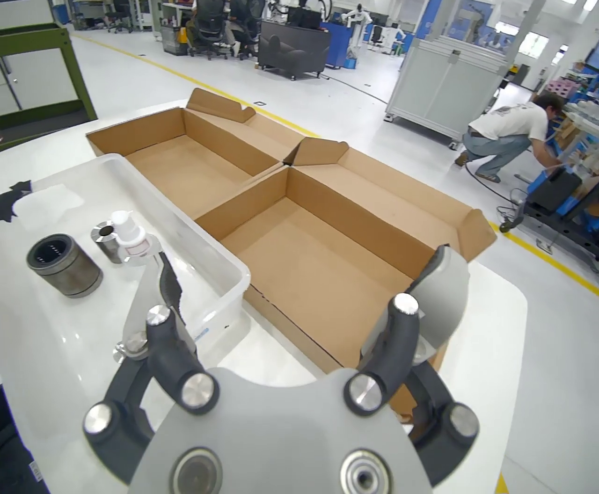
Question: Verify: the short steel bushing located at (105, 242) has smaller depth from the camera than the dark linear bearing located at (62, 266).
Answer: No

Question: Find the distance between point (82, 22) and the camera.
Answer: 398 cm

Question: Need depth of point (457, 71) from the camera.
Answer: 182 cm

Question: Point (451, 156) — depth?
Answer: 211 cm

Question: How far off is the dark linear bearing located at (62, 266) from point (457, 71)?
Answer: 281 cm

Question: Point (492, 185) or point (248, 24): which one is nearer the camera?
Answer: Point (492, 185)

